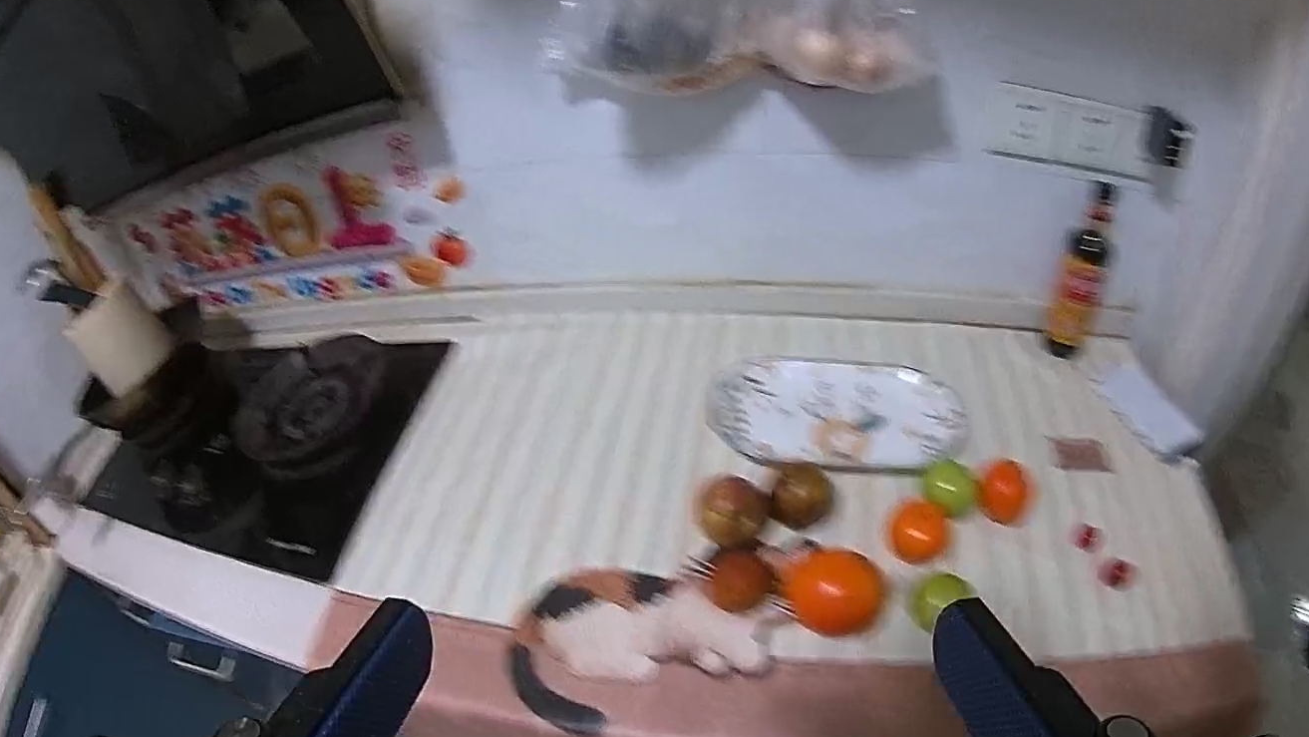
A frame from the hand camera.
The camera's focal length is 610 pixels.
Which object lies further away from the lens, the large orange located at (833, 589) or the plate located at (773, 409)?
The plate
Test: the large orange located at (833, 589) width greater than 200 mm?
No
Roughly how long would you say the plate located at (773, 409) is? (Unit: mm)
289 mm
